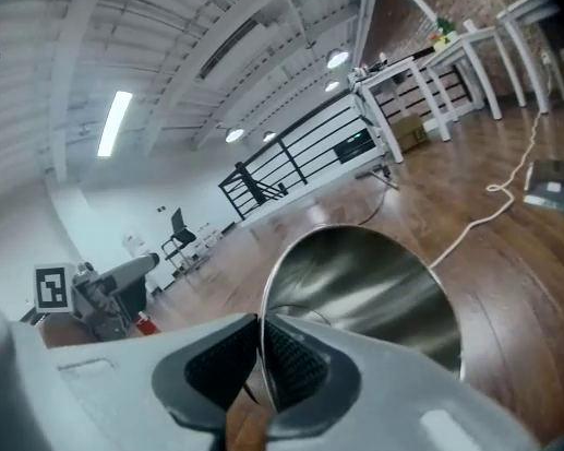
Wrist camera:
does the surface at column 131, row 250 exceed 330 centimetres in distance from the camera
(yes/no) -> No.
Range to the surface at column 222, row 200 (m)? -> 4.356 metres.
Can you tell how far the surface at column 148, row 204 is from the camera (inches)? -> 105.5 inches.
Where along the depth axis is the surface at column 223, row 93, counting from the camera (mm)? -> 3122 millimetres.
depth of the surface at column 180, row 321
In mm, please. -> 919 millimetres.
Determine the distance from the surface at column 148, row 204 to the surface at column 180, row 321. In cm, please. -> 285.0 centimetres.
